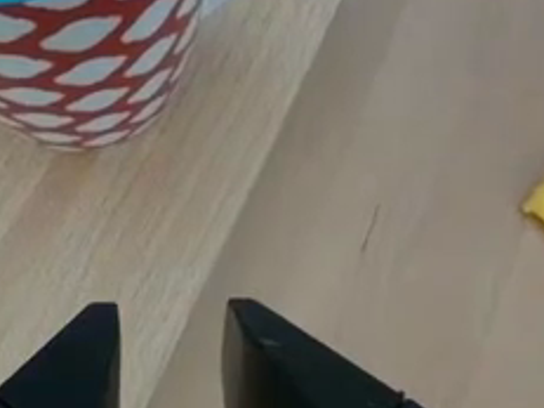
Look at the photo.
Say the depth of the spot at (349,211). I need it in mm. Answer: 401 millimeters
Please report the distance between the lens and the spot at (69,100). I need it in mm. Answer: 184 millimeters
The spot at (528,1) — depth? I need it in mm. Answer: 445 millimeters
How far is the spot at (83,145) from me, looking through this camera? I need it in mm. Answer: 228 millimeters
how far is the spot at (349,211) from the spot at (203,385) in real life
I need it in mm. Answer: 114 millimeters
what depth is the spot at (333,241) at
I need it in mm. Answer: 396 millimeters
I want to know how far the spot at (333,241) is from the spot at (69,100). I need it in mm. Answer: 230 millimeters
